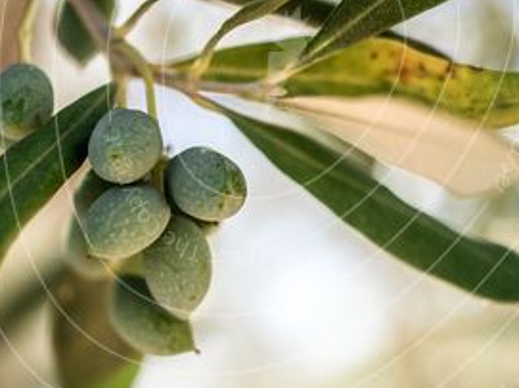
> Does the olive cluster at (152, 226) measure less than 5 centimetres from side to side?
yes
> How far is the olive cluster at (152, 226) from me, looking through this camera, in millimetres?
324 millimetres or so.
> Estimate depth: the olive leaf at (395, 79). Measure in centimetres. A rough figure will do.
The camera is 37 centimetres from the olive leaf at (395, 79).
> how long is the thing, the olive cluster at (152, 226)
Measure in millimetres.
About 35 millimetres.
